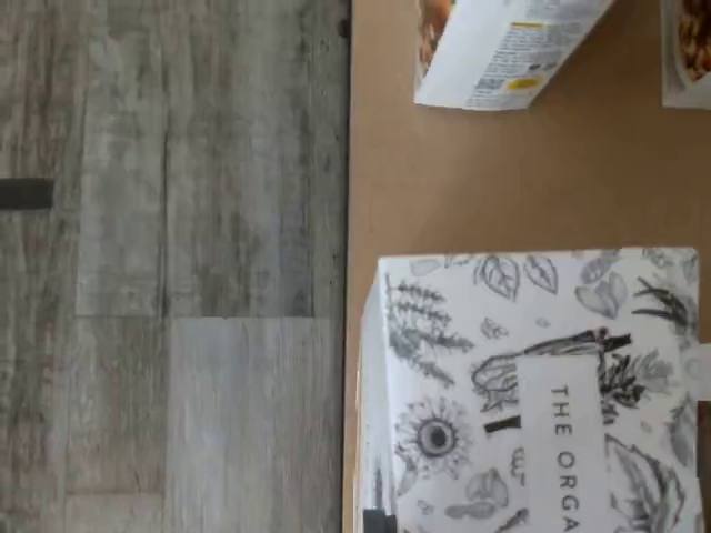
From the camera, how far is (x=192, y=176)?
0.40 meters

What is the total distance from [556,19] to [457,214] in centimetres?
10.9

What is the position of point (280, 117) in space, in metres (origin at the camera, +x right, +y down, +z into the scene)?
(-0.051, -0.099, 0.409)

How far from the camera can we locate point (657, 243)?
0.34 m

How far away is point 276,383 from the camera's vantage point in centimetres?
38.7

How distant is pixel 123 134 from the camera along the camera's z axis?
15.73 inches

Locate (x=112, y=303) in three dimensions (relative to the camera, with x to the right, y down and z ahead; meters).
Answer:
(-0.144, 0.014, 0.386)

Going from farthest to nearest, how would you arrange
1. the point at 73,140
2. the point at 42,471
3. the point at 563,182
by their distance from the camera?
1. the point at 73,140
2. the point at 42,471
3. the point at 563,182

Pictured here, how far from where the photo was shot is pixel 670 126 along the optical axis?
34.3 centimetres

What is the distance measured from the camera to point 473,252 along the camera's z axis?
32.9 centimetres

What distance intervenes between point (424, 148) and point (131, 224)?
179mm

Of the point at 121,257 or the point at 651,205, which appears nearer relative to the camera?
the point at 651,205

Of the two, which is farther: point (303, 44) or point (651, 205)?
point (303, 44)

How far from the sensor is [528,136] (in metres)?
0.34

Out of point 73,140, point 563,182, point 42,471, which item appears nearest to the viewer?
point 563,182

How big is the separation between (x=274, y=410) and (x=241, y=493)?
49 mm

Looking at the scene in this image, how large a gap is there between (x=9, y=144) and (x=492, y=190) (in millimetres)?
280

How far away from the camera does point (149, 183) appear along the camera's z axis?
0.40 m

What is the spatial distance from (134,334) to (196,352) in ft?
0.12

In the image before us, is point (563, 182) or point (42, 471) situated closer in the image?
point (563, 182)

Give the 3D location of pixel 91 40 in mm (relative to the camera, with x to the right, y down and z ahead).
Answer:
(-164, -143, 406)

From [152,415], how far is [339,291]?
127 mm

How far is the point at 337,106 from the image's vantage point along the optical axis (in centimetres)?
41.3
